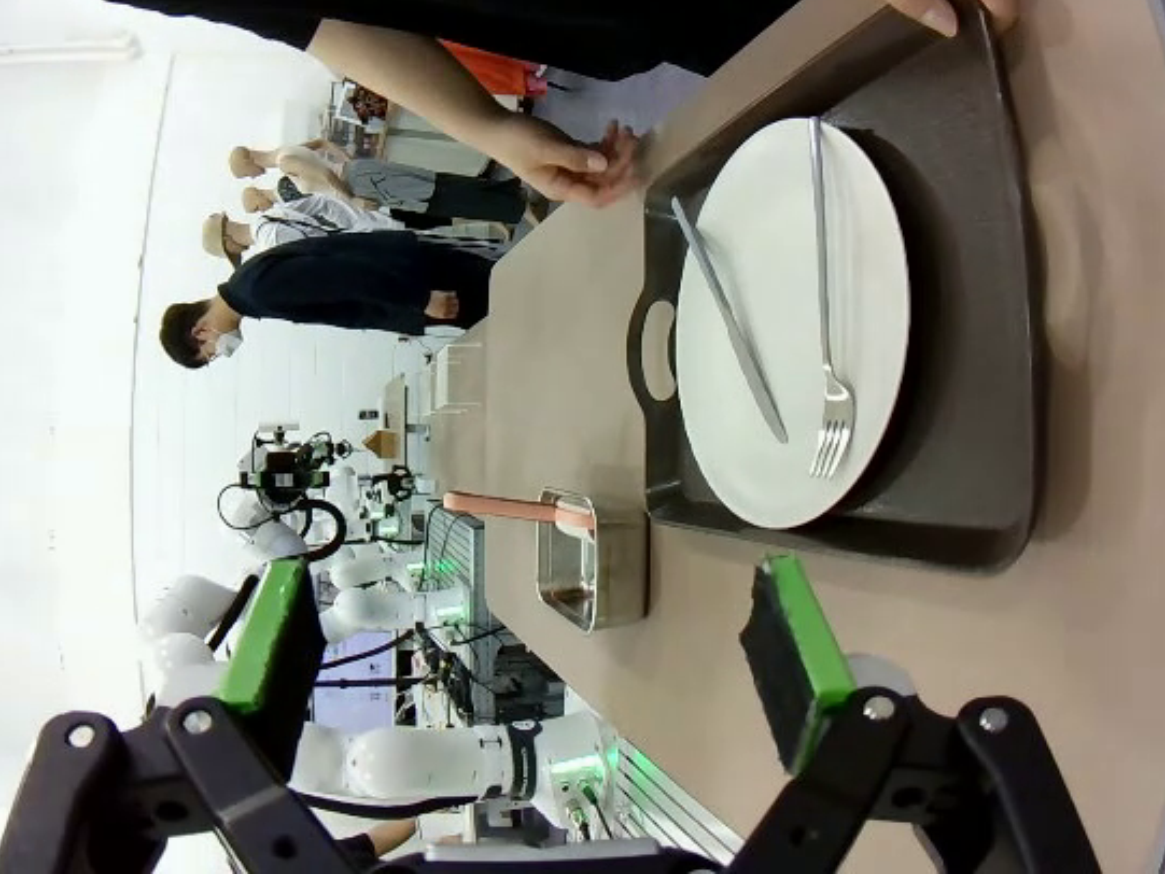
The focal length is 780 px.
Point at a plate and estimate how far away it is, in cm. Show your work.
Pixel: (754, 222)
Edge pixels: (774, 528), (809, 140)
Size in pixels = sqrt((809 - 774)^2 + (528 - 140)^2) = 390 px
True size: about 24.3 cm
Depth = focal length * true size / size in pixels = 780 * 24.3 / 390 = 48.6 cm
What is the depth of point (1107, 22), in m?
0.255
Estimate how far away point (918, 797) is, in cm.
8.9
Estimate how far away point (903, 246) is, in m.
0.370
